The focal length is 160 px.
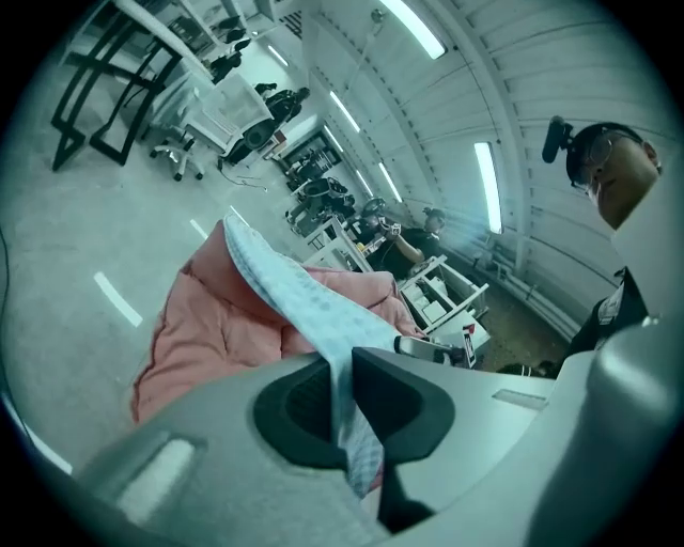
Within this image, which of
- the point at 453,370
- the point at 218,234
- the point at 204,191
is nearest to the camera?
the point at 453,370

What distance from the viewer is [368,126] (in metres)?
3.42

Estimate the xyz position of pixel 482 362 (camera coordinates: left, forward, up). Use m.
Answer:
(-2.026, 1.771, -1.418)

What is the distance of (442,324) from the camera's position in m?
2.02

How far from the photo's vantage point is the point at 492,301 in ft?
7.41

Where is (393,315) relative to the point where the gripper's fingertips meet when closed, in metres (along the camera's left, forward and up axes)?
(-0.183, 0.508, -0.139)

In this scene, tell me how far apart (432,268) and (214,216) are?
3.21m

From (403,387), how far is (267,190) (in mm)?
3531

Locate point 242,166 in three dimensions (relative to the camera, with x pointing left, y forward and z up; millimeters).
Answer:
(1833, 2304, 1794)

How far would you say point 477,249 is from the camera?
8.543 ft

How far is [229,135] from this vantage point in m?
0.90

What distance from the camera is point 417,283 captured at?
2919 mm

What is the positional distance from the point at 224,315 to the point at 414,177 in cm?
439.9

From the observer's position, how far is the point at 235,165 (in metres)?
2.07

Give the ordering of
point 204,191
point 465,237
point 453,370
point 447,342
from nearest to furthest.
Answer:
point 453,370 → point 447,342 → point 204,191 → point 465,237

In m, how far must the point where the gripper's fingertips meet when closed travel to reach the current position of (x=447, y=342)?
0.23

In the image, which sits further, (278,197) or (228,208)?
(278,197)

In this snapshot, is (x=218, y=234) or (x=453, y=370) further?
(x=218, y=234)

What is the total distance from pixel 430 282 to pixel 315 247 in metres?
2.35

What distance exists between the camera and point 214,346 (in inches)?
11.52

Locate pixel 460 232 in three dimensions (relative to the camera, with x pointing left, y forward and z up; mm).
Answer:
(-2303, 2847, 708)

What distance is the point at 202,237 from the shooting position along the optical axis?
88.2 centimetres

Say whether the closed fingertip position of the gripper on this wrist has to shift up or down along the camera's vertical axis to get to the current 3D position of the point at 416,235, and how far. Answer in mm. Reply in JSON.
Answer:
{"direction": "up", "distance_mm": 402}

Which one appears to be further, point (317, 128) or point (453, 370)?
point (317, 128)

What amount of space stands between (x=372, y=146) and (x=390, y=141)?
0.94 m

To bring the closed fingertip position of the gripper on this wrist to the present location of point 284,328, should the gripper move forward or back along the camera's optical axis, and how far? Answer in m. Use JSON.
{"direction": "forward", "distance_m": 0.417}

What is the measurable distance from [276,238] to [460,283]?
9.484 feet
